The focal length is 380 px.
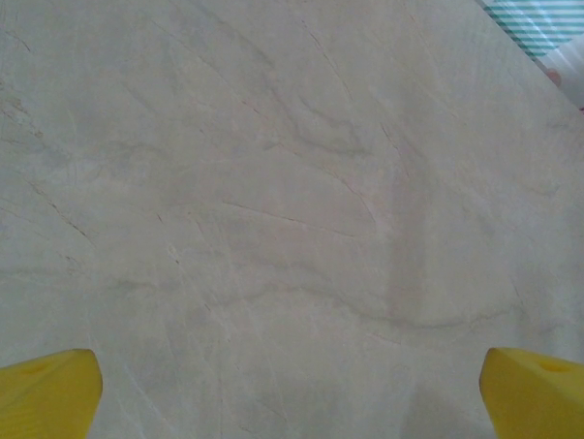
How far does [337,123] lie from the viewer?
291 millimetres

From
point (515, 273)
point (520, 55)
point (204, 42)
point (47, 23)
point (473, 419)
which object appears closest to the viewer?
point (47, 23)

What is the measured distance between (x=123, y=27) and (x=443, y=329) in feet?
1.015

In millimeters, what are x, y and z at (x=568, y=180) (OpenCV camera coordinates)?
(299, -42, 411)

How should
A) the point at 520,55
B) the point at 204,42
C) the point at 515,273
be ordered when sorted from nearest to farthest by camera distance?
the point at 204,42, the point at 515,273, the point at 520,55

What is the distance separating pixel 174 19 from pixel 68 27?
0.211 ft

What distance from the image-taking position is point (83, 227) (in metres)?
0.204

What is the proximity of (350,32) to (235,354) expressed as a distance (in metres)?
0.264

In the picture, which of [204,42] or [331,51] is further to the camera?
[331,51]

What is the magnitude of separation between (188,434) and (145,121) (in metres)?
0.182

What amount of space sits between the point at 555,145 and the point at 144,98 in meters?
0.416

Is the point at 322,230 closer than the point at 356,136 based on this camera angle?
Yes

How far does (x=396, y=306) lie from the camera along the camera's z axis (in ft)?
0.927

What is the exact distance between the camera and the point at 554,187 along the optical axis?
0.397m

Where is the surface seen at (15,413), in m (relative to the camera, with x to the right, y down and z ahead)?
(-0.052, 0.037, 0.070)

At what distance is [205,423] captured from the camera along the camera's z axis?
211 millimetres

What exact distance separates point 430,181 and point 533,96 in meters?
0.196

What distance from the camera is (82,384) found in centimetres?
9.2

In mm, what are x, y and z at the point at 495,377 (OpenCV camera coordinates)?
(50, 38, 92)

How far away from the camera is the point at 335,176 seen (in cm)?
28.1

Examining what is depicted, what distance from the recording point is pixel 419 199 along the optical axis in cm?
31.2

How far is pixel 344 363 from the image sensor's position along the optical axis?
0.255 meters

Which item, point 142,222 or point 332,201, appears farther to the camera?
point 332,201
